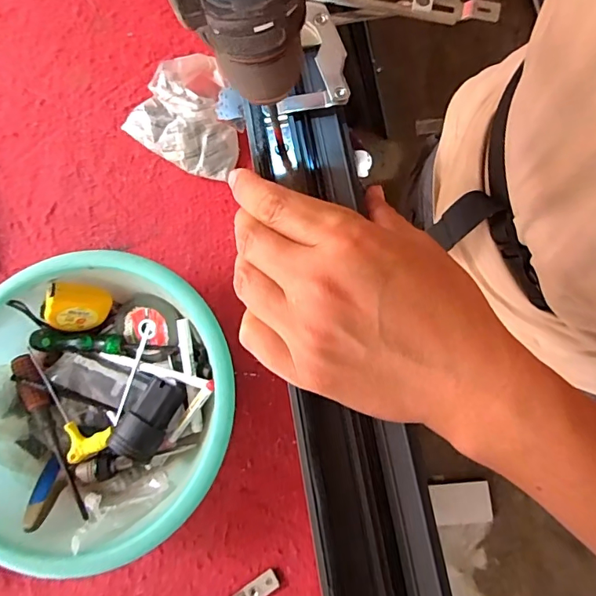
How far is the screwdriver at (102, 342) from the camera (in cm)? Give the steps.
Edges: (29, 338), (174, 349)
Physical size across the view ~ 18.0 cm
Size in the image = sqrt((174 - 29)**2 + (349 - 338)**2) = 145 px
Focal length ~ 460 px
Depth = focal length * physical size / size in the image = 460 * 18.0 / 145 = 57.1 cm
